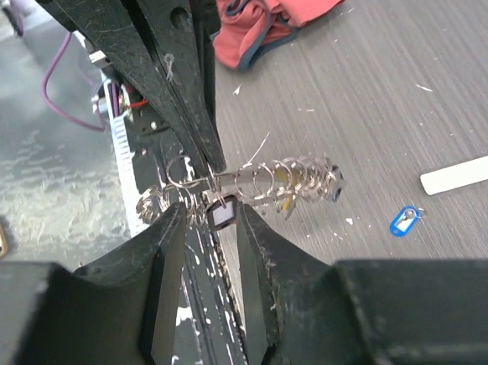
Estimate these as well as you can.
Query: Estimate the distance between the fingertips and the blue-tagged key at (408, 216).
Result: About 41.2 cm.
